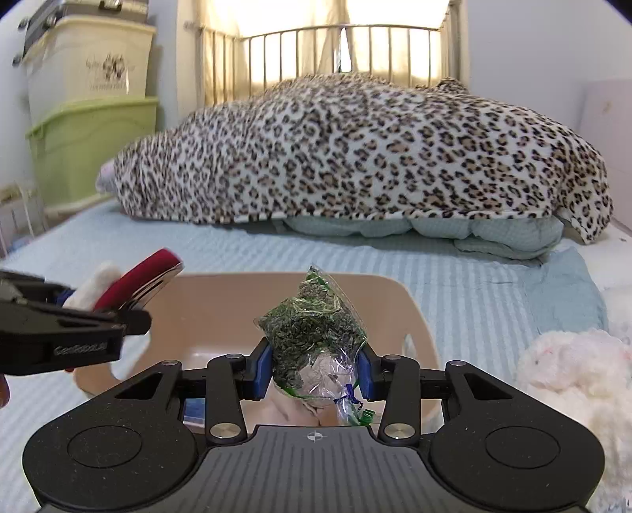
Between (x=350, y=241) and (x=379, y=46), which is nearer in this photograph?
(x=350, y=241)

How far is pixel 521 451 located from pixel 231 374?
8.1 centimetres

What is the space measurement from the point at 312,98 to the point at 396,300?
0.558 m

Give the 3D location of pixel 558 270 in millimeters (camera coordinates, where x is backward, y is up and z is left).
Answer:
(-466, 14, -513)

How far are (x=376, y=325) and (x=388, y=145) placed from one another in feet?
1.266

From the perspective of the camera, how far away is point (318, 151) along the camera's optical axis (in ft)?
1.913

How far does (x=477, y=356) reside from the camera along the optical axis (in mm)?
340

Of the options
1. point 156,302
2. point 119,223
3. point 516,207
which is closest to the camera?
point 156,302

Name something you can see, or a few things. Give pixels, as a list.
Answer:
- white fluffy plush toy (573, 379)

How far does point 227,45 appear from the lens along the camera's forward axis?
147.3 centimetres

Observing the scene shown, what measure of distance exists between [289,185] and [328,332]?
1.840ft

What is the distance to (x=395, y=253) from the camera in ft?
1.986

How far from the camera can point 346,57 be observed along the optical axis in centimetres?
151.3

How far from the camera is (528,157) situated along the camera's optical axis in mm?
441

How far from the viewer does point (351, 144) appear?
1.835 ft

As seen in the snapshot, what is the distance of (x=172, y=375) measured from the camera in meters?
0.080

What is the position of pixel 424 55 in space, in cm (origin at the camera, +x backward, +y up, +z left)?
(-135.6, 138.1, -68.0)

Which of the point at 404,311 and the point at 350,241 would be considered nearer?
the point at 404,311
